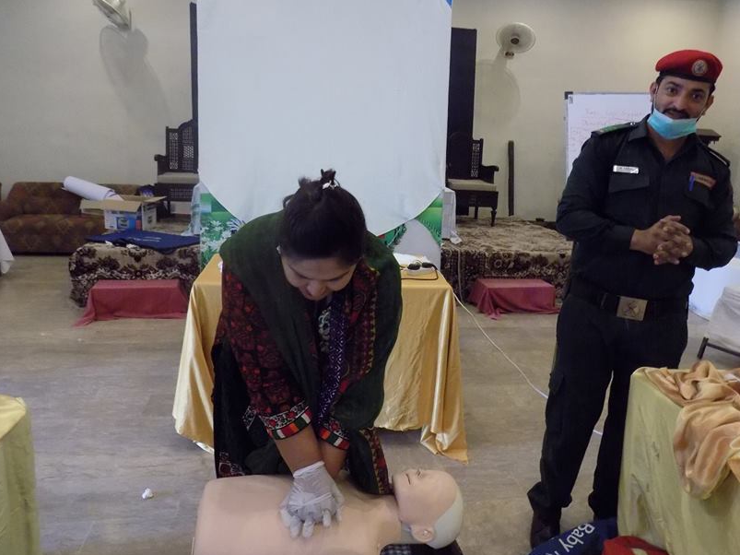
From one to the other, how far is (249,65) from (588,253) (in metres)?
1.78

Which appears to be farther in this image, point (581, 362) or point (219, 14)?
point (219, 14)

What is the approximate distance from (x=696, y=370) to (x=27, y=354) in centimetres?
306

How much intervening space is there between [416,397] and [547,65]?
4.86 meters

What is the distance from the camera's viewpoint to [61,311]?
3.64m

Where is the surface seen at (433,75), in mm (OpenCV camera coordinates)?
(302, -957, 2583)

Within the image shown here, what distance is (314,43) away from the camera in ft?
8.31

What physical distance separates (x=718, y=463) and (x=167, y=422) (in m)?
2.02

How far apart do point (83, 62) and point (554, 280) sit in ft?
15.9

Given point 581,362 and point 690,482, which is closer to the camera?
point 690,482

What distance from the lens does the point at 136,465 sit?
2066 millimetres

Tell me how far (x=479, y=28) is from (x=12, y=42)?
4.55 meters

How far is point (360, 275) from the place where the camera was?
963mm

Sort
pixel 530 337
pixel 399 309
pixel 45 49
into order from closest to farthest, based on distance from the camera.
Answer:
pixel 399 309
pixel 530 337
pixel 45 49

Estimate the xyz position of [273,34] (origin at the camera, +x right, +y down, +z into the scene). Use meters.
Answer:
(-0.44, -1.10, 2.51)

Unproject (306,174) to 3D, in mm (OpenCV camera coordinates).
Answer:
(-302, -493, 2659)

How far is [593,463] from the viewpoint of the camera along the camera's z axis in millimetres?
2126

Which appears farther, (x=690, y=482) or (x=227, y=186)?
(x=227, y=186)

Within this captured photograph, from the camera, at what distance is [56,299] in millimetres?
3880

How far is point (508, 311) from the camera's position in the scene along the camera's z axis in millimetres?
3926

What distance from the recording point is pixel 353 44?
254cm

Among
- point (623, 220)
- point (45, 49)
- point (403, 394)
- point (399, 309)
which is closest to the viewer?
point (399, 309)

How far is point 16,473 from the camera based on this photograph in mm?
1101
